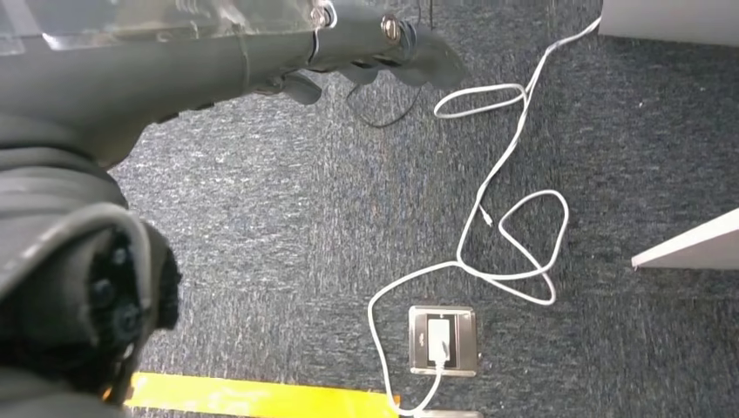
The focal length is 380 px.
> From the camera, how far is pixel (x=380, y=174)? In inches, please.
Approximately 32.4 in.
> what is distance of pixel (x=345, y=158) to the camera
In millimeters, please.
Its depth is about 846 mm.
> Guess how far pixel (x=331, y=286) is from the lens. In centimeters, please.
77.5 cm from the camera.
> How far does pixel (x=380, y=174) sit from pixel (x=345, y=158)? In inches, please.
Best guess: 3.5 in.
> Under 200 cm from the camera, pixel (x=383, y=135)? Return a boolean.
true
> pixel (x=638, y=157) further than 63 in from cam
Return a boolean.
false
